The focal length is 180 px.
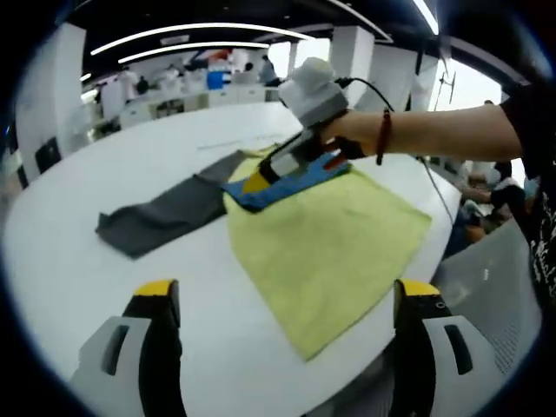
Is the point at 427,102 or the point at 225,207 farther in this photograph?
the point at 427,102

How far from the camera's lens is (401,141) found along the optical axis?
0.551 feet

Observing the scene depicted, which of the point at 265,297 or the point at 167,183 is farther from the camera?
the point at 167,183

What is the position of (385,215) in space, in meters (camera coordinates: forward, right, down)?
(0.317, 0.191, 0.020)

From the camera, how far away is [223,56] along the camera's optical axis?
4.191 meters

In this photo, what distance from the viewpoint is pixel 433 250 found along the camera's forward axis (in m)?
0.251

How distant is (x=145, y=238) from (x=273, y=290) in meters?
0.200

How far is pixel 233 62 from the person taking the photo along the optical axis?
14.564 ft

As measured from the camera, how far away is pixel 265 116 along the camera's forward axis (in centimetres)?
77.1

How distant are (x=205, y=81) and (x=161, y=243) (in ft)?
7.990

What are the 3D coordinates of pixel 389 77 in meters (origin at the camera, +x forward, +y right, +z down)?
(3.333, 2.680, -3.257)

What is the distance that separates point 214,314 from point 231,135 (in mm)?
521

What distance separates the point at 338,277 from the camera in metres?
0.212

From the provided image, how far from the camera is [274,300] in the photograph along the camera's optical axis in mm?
185

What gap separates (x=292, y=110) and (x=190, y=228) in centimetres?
21.2

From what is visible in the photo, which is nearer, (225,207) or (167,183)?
(225,207)

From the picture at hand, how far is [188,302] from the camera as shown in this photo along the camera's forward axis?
164mm
